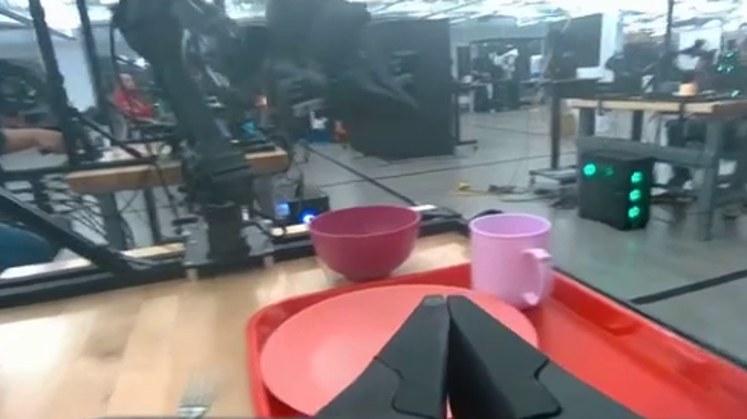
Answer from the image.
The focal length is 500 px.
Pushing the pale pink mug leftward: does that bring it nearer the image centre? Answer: Yes.
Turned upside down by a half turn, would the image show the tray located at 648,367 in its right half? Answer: No.
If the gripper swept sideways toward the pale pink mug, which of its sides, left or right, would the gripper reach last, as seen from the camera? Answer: Right.
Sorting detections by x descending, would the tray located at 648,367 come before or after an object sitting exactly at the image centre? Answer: Before.
